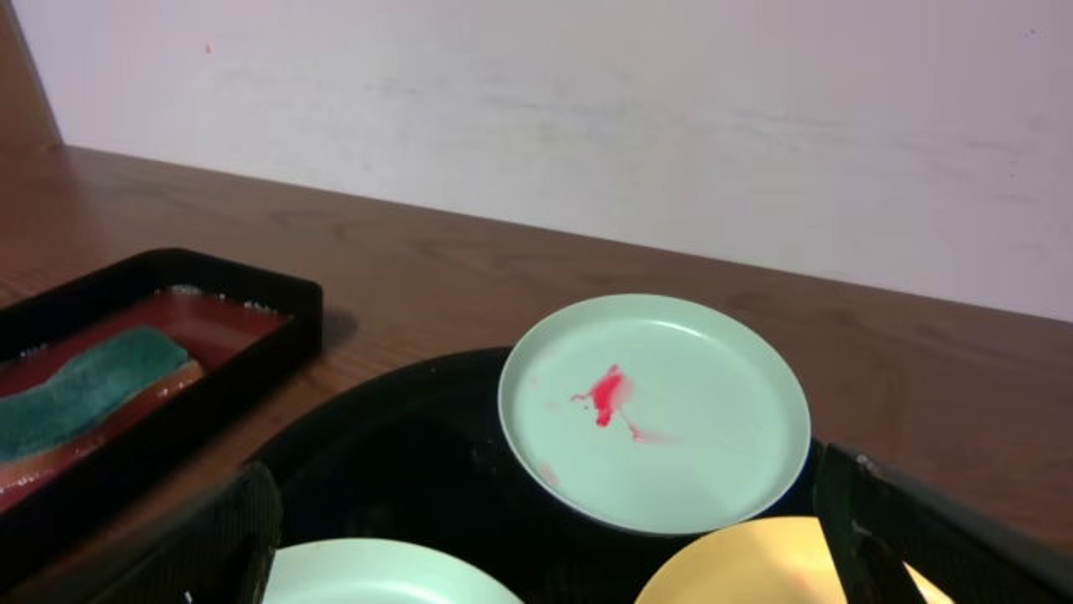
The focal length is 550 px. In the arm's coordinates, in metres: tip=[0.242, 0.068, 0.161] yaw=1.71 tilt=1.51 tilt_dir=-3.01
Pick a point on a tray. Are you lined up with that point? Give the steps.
Tray: pixel (72, 504)
Where the gripper would land, going straight down: below the picture
Gap right in the picture ≈ -0.214 m
Gap up in the picture ≈ 0.114 m
Picture right, in the arm's axes = (cos(yaw), sin(yaw)) = (cos(1.71), sin(1.71)) = (-0.139, 0.990)
Picture up, in the arm's axes = (-sin(yaw), cos(yaw)) = (-0.990, -0.139)
Move = gap right × picture right + gap up × picture up = -0.214 × (-0.139, 0.990) + 0.114 × (-0.990, -0.139) = (-0.083, -0.228) m
Goal = tip + move = (0.242, 0.068) + (-0.083, -0.228) = (0.159, -0.160) m
Length of the move = √((-0.083)² + (-0.228)²) = 0.243 m
Lined up (within 0.02 m)? 0.243 ≥ 0.02, so no
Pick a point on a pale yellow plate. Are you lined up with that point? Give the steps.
Pale yellow plate: pixel (758, 562)
Where the gripper would land, going straight down: below the picture
Gap right in the picture ≈ 0.113 m
Gap up in the picture ≈ 0.097 m
Picture right, in the arm's axes = (cos(yaw), sin(yaw)) = (cos(1.71), sin(1.71)) = (-0.139, 0.990)
Picture up, in the arm's axes = (-sin(yaw), cos(yaw)) = (-0.990, -0.139)
Move = gap right × picture right + gap up × picture up = 0.113 × (-0.139, 0.990) + 0.097 × (-0.990, -0.139) = (-0.112, 0.098) m
Goal = tip + move = (0.242, 0.068) + (-0.112, 0.098) = (0.130, 0.166) m
Length of the move = √((-0.112)² + 0.098²) = 0.149 m
Lined up (within 0.02 m)? 0.149 ≥ 0.02, so no
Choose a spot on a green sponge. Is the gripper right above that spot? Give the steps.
Green sponge: pixel (51, 413)
Where the gripper would land, going straight down: below the picture
Gap right in the picture ≈ -0.267 m
Gap up in the picture ≈ 0.171 m
Picture right, in the arm's axes = (cos(yaw), sin(yaw)) = (cos(1.71), sin(1.71)) = (-0.139, 0.990)
Picture up, in the arm's axes = (-sin(yaw), cos(yaw)) = (-0.990, -0.139)
Move = gap right × picture right + gap up × picture up = -0.267 × (-0.139, 0.990) + 0.171 × (-0.990, -0.139) = (-0.132, -0.288) m
Goal = tip + move = (0.242, 0.068) + (-0.132, -0.288) = (0.110, -0.220) m
Length of the move = √((-0.132)² + (-0.288)²) = 0.317 m
Lined up (within 0.02 m)? 0.317 ≥ 0.02, so no
